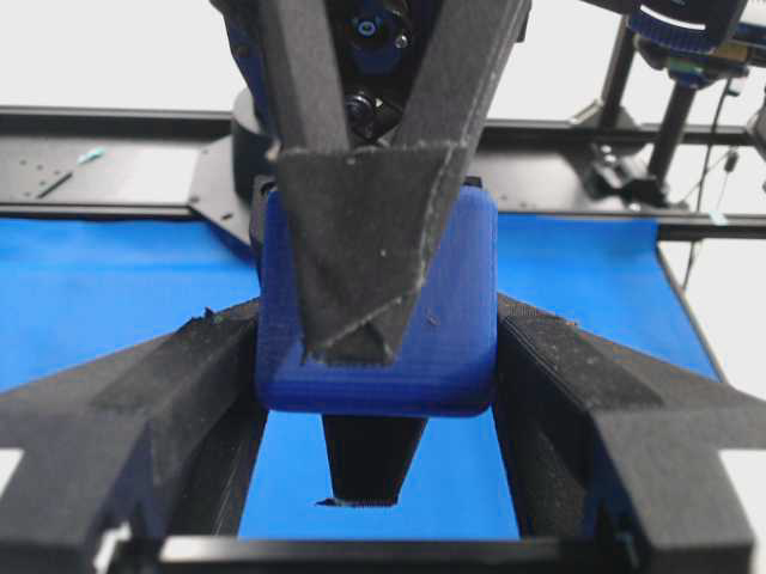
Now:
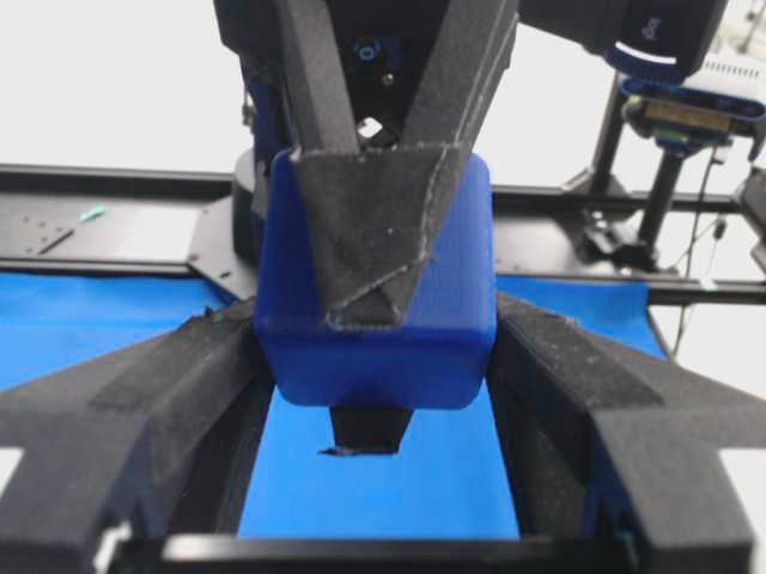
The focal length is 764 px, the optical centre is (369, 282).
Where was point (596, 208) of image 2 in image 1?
[605, 142]
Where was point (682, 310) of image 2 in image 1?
[692, 244]
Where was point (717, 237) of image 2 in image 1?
[728, 170]
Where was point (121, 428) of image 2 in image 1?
on the gripper
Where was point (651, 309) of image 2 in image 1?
[660, 244]
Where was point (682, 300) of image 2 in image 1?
[692, 236]
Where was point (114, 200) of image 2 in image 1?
[113, 141]
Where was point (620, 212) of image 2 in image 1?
[630, 145]
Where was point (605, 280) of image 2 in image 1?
[613, 216]
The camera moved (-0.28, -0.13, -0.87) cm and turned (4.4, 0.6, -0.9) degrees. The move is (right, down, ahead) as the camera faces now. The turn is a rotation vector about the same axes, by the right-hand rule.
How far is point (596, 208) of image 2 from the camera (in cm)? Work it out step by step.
In image 1: (605, 142)
Lens distortion: small
Without the rotation = (605, 142) rotated by (-4.4, -0.6, 0.9) degrees = (595, 206)
Parallax in y = 206 − 208 = -2 px, too small to triangulate
Estimated depth ≈ 79.0 cm
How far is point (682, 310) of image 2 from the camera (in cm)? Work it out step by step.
In image 1: (692, 244)
Lens distortion: small
Without the rotation = (692, 244) rotated by (-4.4, -0.6, 0.9) degrees = (683, 308)
Parallax in y = 308 − 310 = -2 px, too small to triangulate
Estimated depth ≈ 67.2 cm
